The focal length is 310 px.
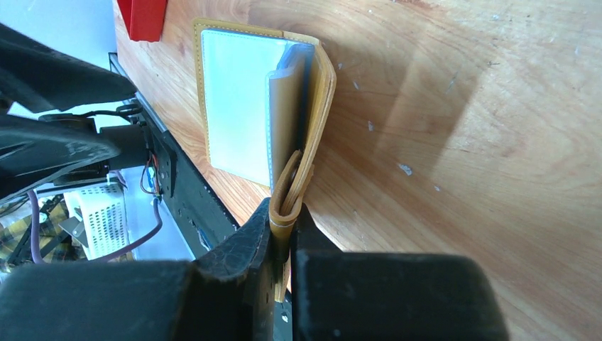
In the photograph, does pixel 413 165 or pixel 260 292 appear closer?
pixel 260 292

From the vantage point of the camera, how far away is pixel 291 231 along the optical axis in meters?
0.102

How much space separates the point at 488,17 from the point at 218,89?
141mm

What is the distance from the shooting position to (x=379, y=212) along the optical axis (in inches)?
5.86

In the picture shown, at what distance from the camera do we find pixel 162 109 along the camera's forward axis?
403 millimetres

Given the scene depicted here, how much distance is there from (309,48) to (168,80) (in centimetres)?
28.2

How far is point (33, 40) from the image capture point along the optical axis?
16.7cm

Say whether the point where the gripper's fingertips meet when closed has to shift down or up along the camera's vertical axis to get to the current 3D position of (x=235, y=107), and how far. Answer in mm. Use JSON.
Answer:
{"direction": "up", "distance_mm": 55}

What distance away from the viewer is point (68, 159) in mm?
163

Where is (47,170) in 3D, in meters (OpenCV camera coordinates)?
(-0.139, 0.001, 0.167)

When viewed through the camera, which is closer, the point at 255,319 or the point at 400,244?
the point at 255,319

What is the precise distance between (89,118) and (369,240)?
40.7 centimetres

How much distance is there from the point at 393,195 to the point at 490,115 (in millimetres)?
53

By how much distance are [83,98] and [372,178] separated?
0.599 feet

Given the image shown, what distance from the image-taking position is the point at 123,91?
0.618 ft

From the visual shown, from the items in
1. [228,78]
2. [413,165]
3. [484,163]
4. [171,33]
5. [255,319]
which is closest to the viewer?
[255,319]

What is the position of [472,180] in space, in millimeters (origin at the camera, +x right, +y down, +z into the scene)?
(65, 4, 112)

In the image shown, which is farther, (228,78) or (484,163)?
(228,78)

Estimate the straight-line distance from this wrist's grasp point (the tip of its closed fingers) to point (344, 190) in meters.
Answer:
0.035

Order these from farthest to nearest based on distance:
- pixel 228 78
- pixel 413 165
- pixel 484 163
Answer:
pixel 228 78 → pixel 413 165 → pixel 484 163

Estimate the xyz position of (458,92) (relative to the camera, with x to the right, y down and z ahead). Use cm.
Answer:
(5.9, -2.8, 11.0)

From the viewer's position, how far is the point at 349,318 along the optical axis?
30 mm

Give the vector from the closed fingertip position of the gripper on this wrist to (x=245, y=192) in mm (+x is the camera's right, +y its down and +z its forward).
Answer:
(-38, 2, 108)

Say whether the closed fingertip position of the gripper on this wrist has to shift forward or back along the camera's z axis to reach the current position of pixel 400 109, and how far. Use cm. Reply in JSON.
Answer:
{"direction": "back", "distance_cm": 1.9}

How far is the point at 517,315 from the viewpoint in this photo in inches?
4.24

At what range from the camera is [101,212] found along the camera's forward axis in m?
0.768
